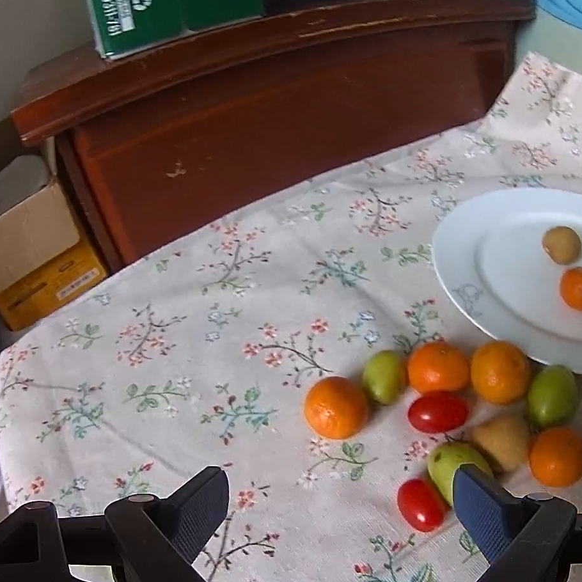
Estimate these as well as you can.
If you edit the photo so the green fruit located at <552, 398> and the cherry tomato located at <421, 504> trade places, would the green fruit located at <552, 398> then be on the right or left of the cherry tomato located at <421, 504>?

left

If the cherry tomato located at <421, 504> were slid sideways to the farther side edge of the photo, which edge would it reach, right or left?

left

